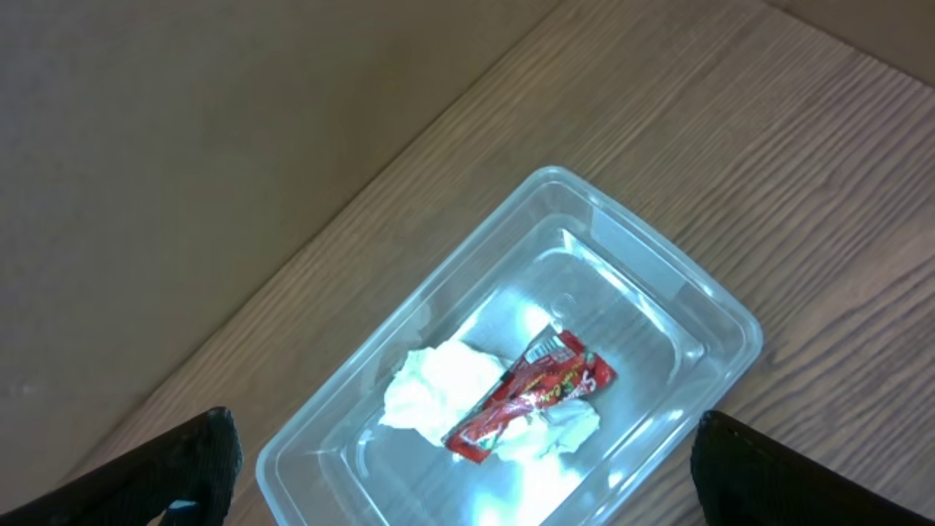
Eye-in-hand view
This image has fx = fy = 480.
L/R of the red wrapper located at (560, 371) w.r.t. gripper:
right
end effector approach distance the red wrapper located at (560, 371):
0.223 m
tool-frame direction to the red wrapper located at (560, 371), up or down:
down
